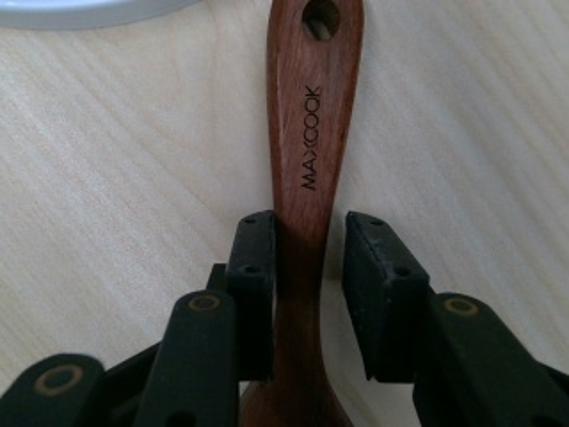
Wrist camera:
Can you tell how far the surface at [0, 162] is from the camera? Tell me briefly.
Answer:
Looks like 0.108 m.
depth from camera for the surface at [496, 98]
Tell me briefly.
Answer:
About 0.117 m.
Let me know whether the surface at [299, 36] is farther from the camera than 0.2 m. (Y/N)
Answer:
N
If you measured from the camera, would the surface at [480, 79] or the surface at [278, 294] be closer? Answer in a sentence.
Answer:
The surface at [278, 294] sits closer.
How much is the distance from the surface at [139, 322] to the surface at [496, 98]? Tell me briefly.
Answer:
Best guess: 0.128 m.
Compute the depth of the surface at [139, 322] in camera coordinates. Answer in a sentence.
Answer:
The depth is 0.117 m.
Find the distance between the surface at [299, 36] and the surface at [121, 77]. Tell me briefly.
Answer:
Roughly 0.054 m in a straight line.
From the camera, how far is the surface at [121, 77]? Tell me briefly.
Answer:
Looks like 0.107 m.
